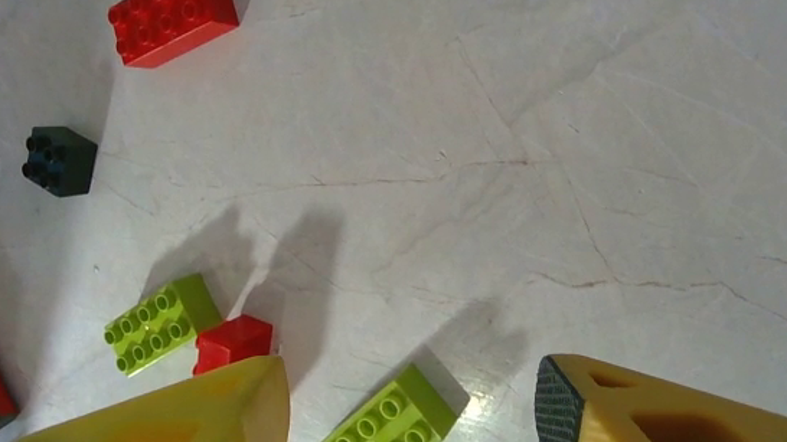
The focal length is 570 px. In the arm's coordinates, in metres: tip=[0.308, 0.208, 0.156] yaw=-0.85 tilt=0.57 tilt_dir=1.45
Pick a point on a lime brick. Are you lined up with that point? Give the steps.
Lime brick: at (405, 419)
Where the gripper would land: (554, 244)
Offset right in the picture ≈ -0.060 m
Offset up in the picture ≈ -0.075 m
Picture right, in the arm's axes = (cos(yaw), sin(yaw)) = (cos(-0.85), sin(-0.85)) = (0.660, -0.751)
Picture up, in the arm's axes = (-sin(yaw), cos(yaw)) = (0.751, 0.660)
Move = offset right × picture right + offset up × picture up = -0.060 × (0.660, -0.751) + (-0.075) × (0.751, 0.660) = (-0.096, -0.004) m
Target = tip + move = (0.308, 0.208) + (-0.096, -0.004) = (0.212, 0.204) m
Distance to move = √((-0.096)² + (-0.004)²) = 0.096 m
Lined up (within 0.02 m)? 0.096 ≥ 0.02, so no
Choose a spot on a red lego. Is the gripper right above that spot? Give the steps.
Red lego: at (185, 9)
Where the gripper would land: (554, 244)
Offset right in the picture ≈ -0.166 m
Offset up in the picture ≈ 0.107 m
Picture right, in the arm's axes = (cos(yaw), sin(yaw)) = (cos(-0.85), sin(-0.85)) = (0.660, -0.751)
Picture up, in the arm's axes = (-sin(yaw), cos(yaw)) = (0.751, 0.660)
Move = offset right × picture right + offset up × picture up = -0.166 × (0.660, -0.751) + 0.107 × (0.751, 0.660) = (-0.029, 0.195) m
Target = tip + move = (0.308, 0.208) + (-0.029, 0.195) = (0.279, 0.403) m
Distance to move = √((-0.029)² + 0.195²) = 0.197 m
Lined up (within 0.02 m)? 0.197 ≥ 0.02, so no
